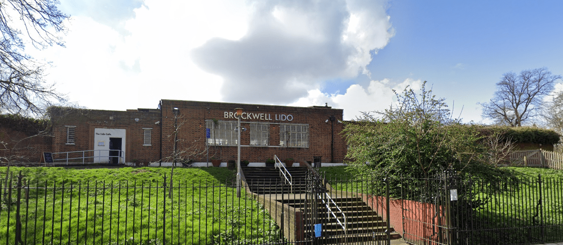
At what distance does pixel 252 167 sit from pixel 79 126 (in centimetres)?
1060

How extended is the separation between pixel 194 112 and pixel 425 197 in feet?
50.0

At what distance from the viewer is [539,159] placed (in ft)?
72.9

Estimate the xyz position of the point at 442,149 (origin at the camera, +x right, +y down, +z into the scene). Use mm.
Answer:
(4695, 785, 9684)

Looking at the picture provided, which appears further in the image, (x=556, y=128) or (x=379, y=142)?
(x=556, y=128)

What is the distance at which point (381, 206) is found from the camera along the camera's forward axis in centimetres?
932

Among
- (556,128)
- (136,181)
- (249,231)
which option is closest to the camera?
(249,231)

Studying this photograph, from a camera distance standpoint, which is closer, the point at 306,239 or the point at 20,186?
the point at 20,186

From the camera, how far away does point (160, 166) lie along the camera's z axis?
62.6 feet

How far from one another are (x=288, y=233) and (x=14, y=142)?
62.6ft

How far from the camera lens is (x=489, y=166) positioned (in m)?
9.90

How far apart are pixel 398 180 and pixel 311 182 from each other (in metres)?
4.19

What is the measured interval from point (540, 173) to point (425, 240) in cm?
1572

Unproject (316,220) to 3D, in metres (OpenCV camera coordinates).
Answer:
(0.71, 1.99, 6.72)

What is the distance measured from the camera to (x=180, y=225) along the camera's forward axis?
328 inches

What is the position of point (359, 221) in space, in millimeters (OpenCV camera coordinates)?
(2347, 2990, 9921)

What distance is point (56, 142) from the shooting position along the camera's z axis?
1921 cm

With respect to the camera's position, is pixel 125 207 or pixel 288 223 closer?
pixel 288 223

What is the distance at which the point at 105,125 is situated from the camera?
65.4 feet

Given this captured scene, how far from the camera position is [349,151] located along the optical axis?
1246 centimetres

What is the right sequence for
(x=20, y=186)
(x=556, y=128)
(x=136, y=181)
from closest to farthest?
1. (x=20, y=186)
2. (x=136, y=181)
3. (x=556, y=128)

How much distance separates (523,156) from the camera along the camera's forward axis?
918 inches

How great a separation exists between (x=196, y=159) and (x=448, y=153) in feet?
47.4
